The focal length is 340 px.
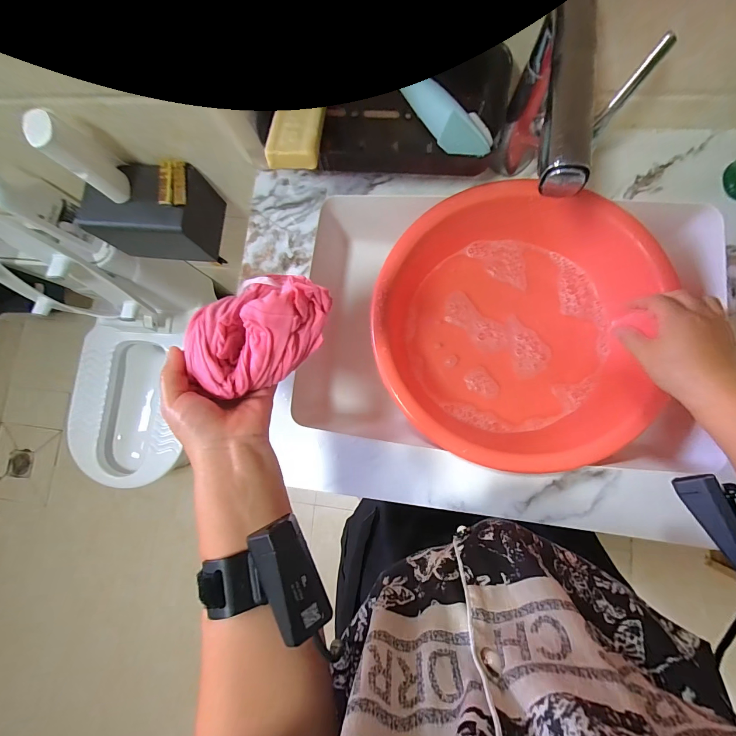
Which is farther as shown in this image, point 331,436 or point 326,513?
point 326,513

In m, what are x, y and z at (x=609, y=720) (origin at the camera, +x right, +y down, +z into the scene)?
(0.110, 0.161, 0.157)

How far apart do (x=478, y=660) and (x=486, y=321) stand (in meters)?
0.404

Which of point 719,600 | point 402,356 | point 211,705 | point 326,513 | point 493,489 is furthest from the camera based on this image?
point 326,513

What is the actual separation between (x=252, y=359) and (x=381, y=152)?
12.28 inches

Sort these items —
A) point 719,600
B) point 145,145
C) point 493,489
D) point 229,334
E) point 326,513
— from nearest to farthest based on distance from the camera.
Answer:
1. point 229,334
2. point 493,489
3. point 145,145
4. point 719,600
5. point 326,513

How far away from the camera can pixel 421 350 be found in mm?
513

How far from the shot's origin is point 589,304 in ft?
1.621

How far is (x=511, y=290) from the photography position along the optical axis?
1.647 ft

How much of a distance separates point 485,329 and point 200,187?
55.0 centimetres

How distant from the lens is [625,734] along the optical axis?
0.151 meters

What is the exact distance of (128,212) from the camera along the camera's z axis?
1.911 ft

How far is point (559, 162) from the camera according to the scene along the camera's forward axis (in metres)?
0.227

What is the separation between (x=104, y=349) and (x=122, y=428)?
291mm

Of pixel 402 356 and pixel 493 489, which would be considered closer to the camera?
pixel 493 489

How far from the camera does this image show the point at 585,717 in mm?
157

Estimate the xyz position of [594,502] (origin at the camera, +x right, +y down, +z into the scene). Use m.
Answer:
(0.261, 0.155, 0.395)

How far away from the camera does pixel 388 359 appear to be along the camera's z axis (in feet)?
1.411

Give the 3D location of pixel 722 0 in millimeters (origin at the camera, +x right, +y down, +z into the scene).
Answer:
(311, -322, 301)

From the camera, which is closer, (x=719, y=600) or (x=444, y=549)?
(x=444, y=549)

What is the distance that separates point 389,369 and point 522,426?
0.689 feet

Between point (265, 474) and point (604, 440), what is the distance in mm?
388

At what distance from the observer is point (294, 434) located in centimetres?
49.0
